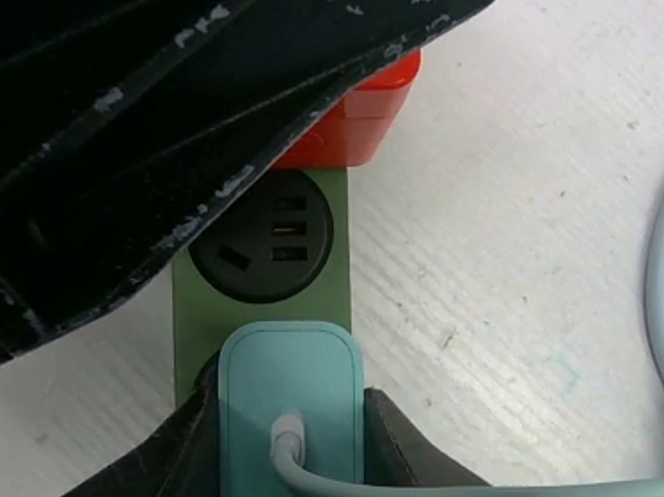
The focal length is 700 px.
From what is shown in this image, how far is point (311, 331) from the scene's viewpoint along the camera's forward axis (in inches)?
5.25

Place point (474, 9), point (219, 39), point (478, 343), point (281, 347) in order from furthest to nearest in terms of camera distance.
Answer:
point (478, 343)
point (281, 347)
point (474, 9)
point (219, 39)

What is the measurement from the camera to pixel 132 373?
19.7 cm

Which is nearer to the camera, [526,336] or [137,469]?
[137,469]

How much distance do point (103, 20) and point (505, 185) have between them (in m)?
0.165

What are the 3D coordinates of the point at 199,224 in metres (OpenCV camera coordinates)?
(-0.017, -0.003, 0.088)

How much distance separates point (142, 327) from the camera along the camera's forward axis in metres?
0.199

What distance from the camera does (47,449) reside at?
0.192 metres

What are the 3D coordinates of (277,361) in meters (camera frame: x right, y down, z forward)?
(-0.010, 0.022, 0.132)

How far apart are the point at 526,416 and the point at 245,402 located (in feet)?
0.363

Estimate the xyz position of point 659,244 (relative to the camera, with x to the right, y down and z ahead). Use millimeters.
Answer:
(98, -1, 213)

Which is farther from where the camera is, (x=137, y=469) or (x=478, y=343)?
(x=478, y=343)

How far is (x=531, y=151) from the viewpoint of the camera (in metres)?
0.218

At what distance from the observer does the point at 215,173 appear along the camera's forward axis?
89mm

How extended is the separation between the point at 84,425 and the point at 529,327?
0.135 meters

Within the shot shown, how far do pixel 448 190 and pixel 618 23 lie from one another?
7.5 cm

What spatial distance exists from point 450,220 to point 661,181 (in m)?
0.068

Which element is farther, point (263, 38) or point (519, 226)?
point (519, 226)

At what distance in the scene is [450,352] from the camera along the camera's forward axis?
0.684ft

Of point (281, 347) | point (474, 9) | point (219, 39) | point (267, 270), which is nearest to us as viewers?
point (219, 39)

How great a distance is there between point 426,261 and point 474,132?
0.042 m

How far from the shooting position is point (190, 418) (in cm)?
11.9

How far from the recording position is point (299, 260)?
0.573ft
